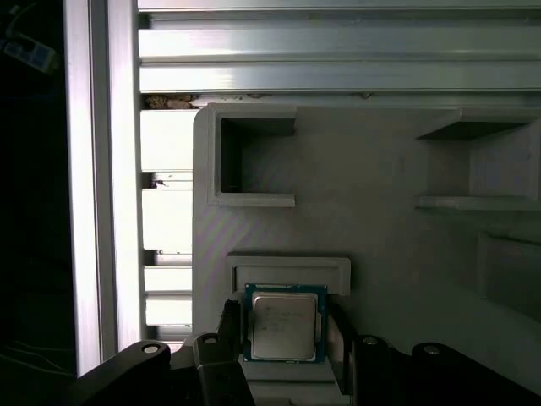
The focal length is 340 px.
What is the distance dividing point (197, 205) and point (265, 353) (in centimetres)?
7.7

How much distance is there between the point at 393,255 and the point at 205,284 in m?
0.09

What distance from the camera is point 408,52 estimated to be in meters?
0.17

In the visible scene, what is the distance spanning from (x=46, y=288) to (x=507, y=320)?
119.1cm

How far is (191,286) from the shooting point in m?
0.17

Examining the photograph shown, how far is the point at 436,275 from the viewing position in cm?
16.5

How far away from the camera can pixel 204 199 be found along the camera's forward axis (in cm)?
16.4

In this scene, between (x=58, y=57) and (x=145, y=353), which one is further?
(x=58, y=57)

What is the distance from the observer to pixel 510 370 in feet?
0.55

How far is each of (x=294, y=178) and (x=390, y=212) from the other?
5.0 centimetres

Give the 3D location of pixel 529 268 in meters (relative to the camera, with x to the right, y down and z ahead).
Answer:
(0.106, 0.024, 0.135)

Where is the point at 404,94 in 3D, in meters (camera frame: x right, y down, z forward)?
(0.069, -0.058, 0.169)

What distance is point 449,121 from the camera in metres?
0.13

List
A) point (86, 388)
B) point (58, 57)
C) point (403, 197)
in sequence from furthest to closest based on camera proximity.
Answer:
point (58, 57)
point (403, 197)
point (86, 388)

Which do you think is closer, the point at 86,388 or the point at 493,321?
the point at 86,388

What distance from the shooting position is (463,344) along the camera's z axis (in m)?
0.17

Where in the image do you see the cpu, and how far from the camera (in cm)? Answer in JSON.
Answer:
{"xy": [285, 327], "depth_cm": 15.2}

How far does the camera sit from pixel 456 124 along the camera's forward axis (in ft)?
0.43

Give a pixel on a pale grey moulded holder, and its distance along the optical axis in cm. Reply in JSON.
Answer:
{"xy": [379, 244], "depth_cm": 16.4}
